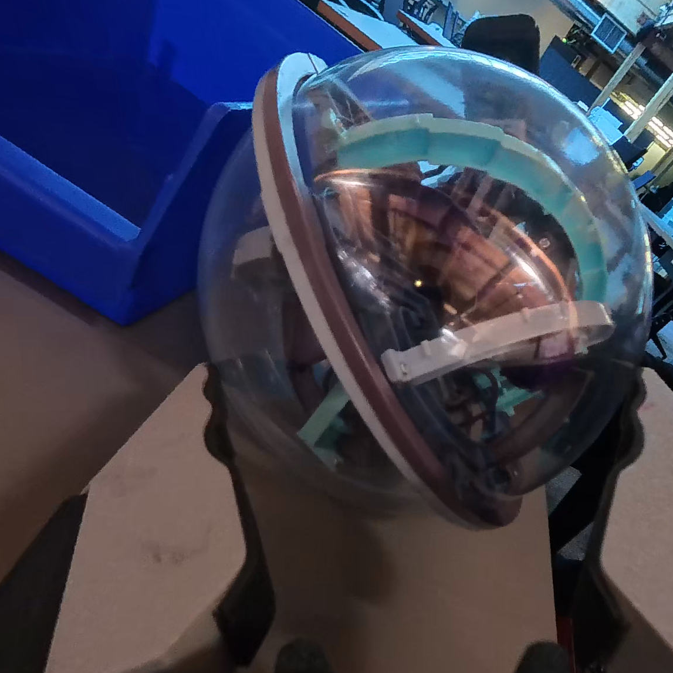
I'm trying to tell which is farther from the camera, the surface at (430,276) or the surface at (124,265).
surface at (124,265)
The surface at (108,638) and the surface at (446,321): which is further from the camera?
surface at (446,321)
Need depth of the surface at (22,134) from the camera. Measure in metres. Number only.
0.290
Find the depth of the surface at (90,256). Measure in metres. Number only.
0.184
